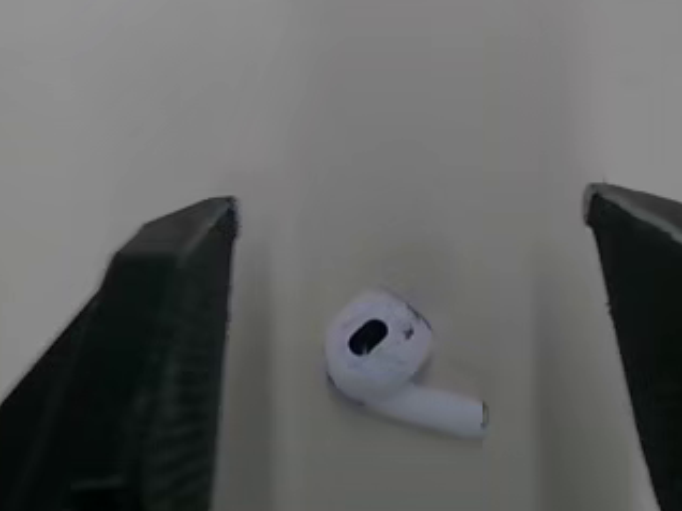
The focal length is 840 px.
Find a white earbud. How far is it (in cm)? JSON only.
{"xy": [376, 336], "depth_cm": 12.8}
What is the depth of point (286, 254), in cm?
13.0
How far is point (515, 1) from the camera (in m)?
0.134
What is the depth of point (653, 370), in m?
0.084
